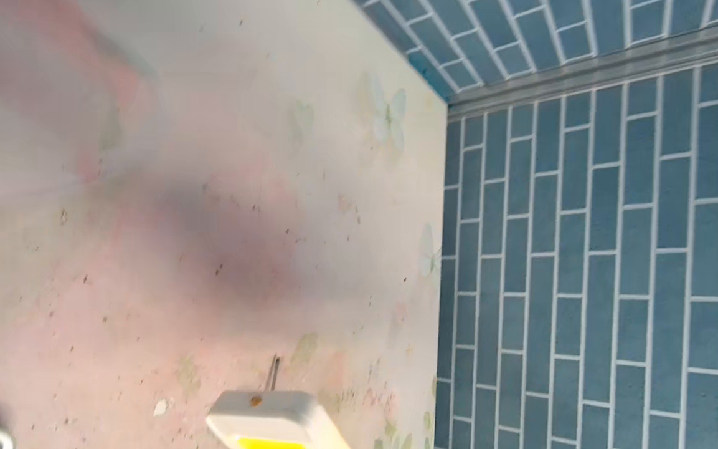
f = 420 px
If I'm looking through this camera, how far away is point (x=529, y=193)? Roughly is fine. 76 centimetres or so.
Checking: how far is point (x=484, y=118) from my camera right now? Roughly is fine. Depth: 83 centimetres.
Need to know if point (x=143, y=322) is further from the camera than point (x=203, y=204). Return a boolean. false
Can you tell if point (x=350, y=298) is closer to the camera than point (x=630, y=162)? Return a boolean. true
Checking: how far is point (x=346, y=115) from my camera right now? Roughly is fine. The camera is 51 centimetres from point (x=346, y=115).
